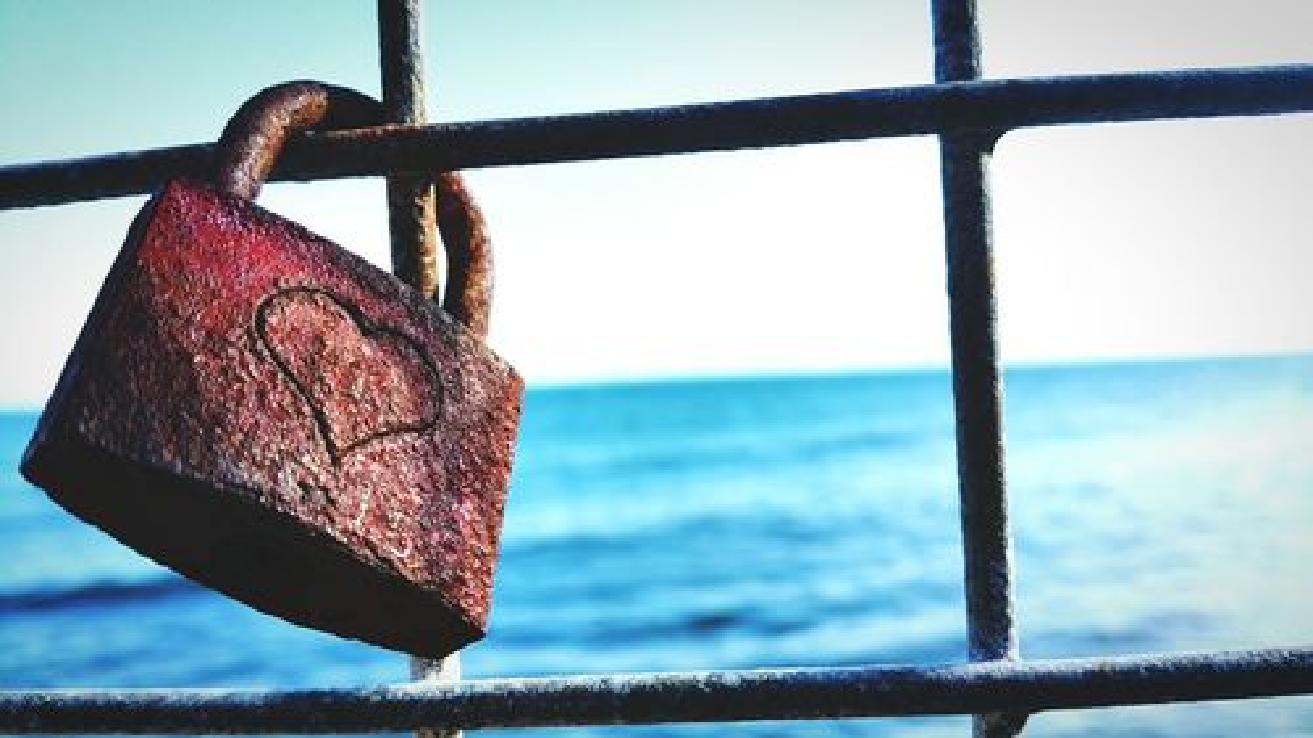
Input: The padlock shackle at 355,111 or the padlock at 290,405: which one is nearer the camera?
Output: The padlock
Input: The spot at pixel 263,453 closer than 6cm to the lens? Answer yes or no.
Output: No
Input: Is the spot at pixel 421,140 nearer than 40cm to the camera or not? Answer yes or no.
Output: Yes
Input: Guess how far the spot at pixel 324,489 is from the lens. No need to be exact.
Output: 13cm
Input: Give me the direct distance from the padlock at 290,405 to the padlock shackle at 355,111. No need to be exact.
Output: 4cm
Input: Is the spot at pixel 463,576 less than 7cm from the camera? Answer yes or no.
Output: No
